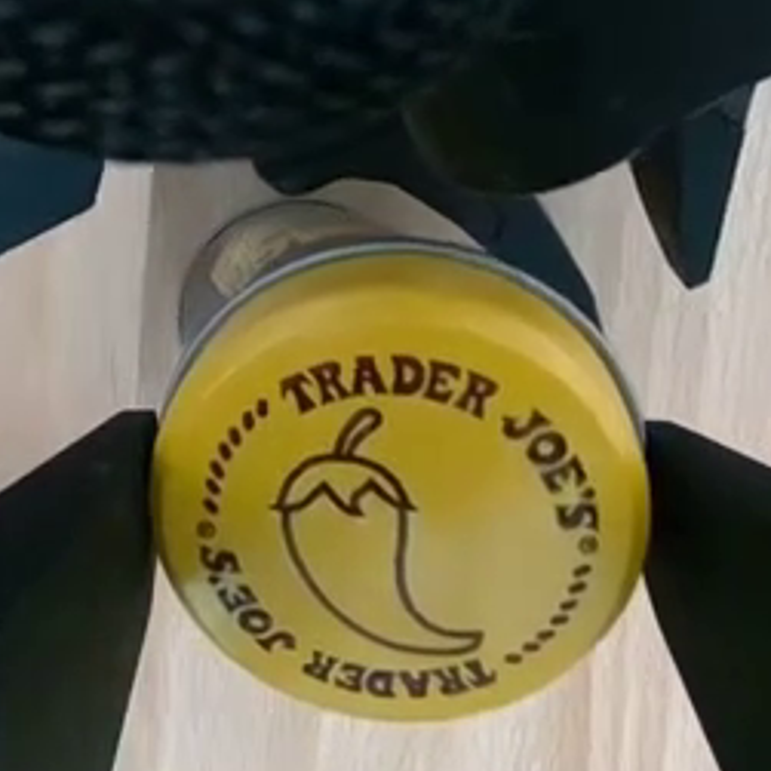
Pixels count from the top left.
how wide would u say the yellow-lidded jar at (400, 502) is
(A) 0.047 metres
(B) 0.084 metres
A

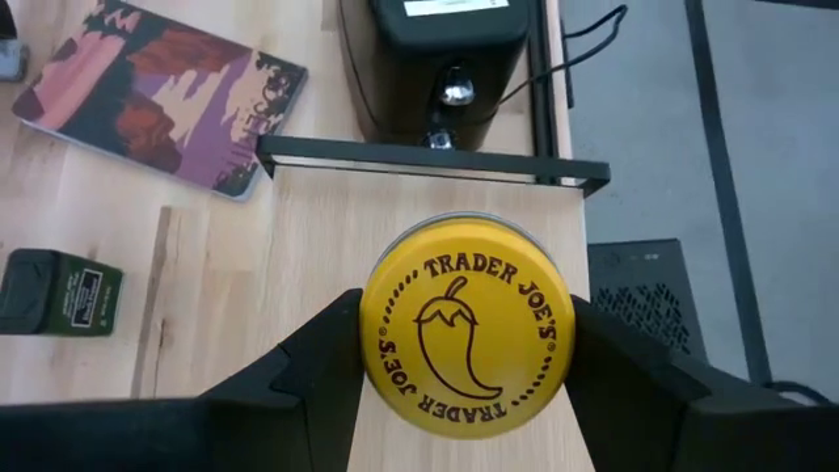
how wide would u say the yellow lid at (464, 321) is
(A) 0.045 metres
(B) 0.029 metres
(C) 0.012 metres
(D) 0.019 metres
A

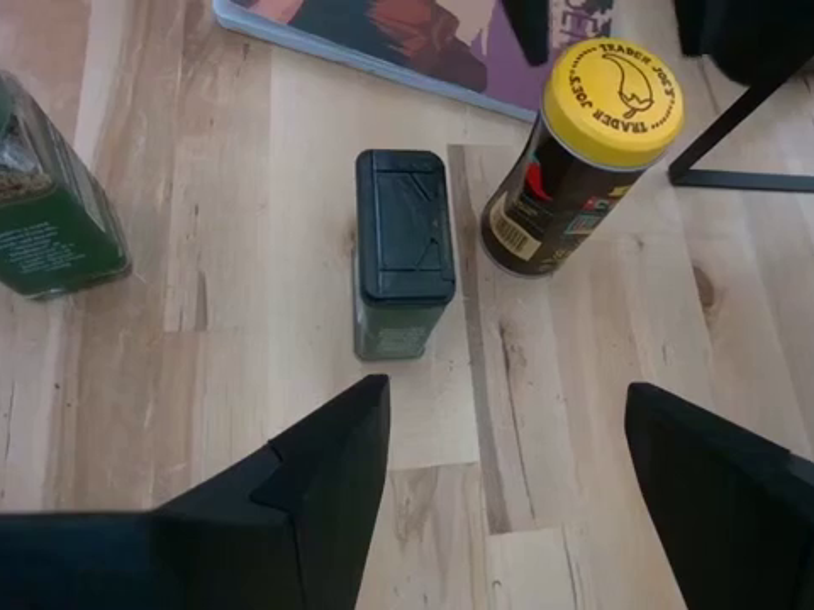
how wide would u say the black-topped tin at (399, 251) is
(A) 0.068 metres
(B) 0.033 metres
B

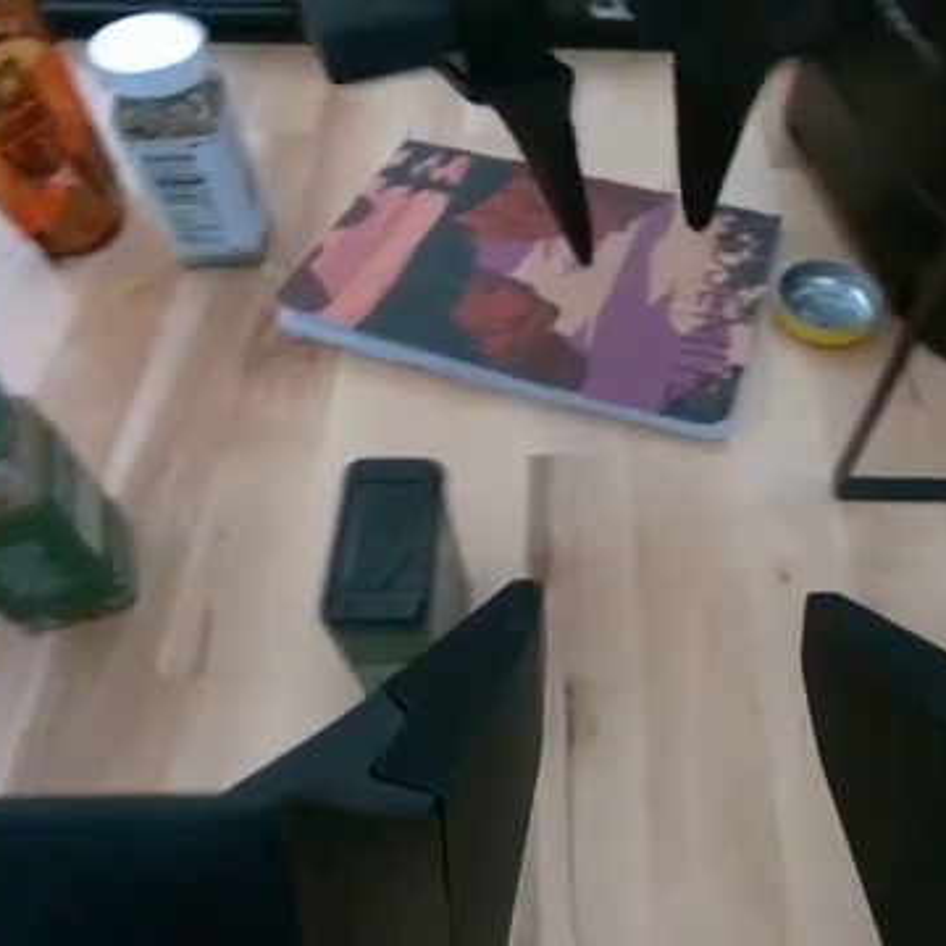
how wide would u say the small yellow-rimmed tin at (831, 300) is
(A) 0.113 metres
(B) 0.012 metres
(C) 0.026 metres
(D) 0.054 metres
D

